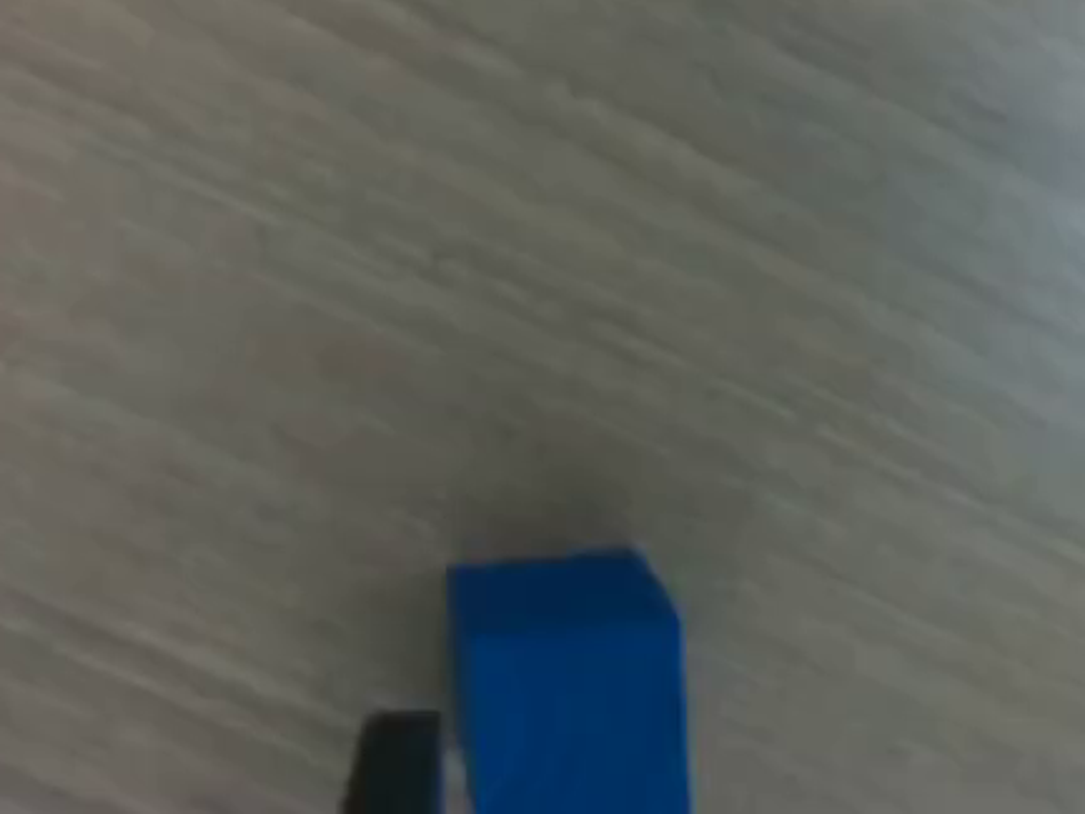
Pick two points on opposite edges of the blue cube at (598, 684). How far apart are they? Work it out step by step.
True size: about 2.6 cm
Opposite edges: (458, 694), (683, 679)
Apparent size = sqrt((683 - 458)^2 + (694 - 679)^2) = 225 px
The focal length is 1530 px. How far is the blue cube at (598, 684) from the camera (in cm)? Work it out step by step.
Distance = focal length * true size / apparent size = 1530 * 2.6 / 225 = 17.7 cm
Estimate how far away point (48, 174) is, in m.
0.185
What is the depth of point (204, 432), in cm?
19.2
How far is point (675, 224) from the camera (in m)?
0.198
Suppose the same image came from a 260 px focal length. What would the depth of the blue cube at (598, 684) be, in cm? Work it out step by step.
Distance = focal length * true size / apparent size = 260 * 2.6 / 225 = 3.0 cm
